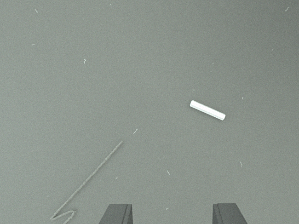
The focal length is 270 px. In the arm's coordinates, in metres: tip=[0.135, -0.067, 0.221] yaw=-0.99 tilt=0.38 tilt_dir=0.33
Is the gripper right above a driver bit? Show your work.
Driver bit: pixel (207, 110)
Spot straight below the gripper: (155, 174)
Offset right in the picture ≈ 0.075 m
Offset up in the picture ≈ 0.088 m
Picture right, in the arm's axes = (cos(yaw), sin(yaw)) = (cos(-0.99), sin(-0.99)) = (0.549, -0.836)
Picture up, in the arm's axes = (-sin(yaw), cos(yaw)) = (0.836, 0.549)
Move = offset right * picture right + offset up * picture up = 0.075 * (0.549, -0.836) + 0.088 * (0.836, 0.549) = (0.115, -0.014) m
Goal = tip + move = (0.135, -0.067) + (0.115, -0.014) = (0.250, -0.081) m
Length of the move = sqrt(0.115^2 + (-0.014)^2) = 0.116 m
Lined up (within 0.02 m)? 0.116 >= 0.02, so no
